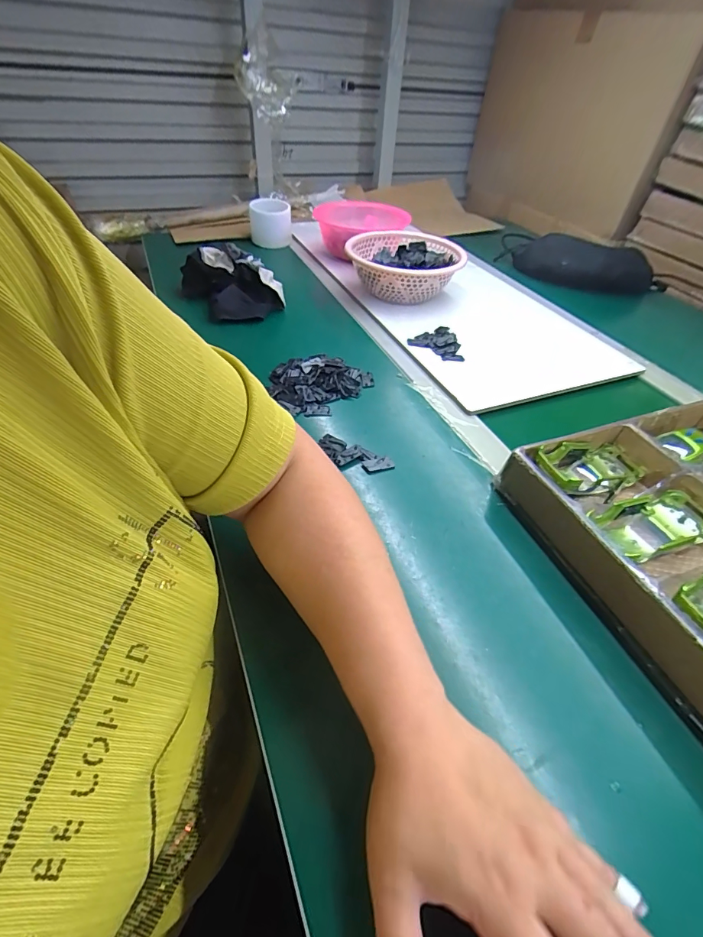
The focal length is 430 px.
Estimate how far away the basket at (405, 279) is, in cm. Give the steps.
Endpoints: (345, 253), (466, 254)
Real size ≈ 22.4 cm
Size in pixels = √((466 − 345)² + (254 − 253)²) = 121 px
Depth = focal length × real size / size in pixels = 430 × 22.4 / 121 = 79.6 cm
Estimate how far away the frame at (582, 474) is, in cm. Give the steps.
Endpoints: (533, 459), (644, 470)
Real size ≈ 11.8 cm
Size in pixels = √((644 − 533)² + (470 − 459)²) = 112 px
Depth = focal length × real size / size in pixels = 430 × 11.8 / 112 = 45.3 cm
